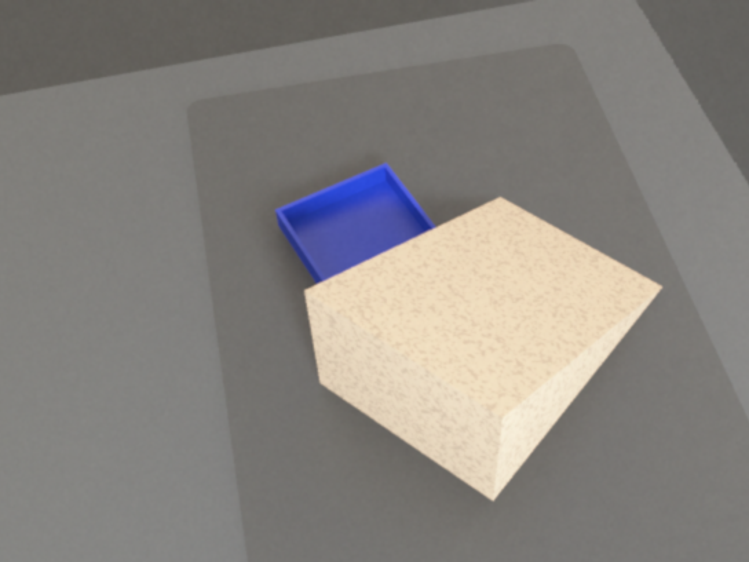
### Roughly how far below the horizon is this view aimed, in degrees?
52

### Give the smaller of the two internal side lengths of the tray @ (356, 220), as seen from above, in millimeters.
63

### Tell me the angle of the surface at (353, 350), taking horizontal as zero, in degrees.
90

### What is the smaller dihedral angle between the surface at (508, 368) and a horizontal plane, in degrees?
26

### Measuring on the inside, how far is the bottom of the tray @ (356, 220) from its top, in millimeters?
13

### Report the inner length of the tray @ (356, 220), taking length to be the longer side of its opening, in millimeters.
76

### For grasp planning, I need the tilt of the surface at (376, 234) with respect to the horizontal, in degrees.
0

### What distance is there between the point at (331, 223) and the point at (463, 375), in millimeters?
204

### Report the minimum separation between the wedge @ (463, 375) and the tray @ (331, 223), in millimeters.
7

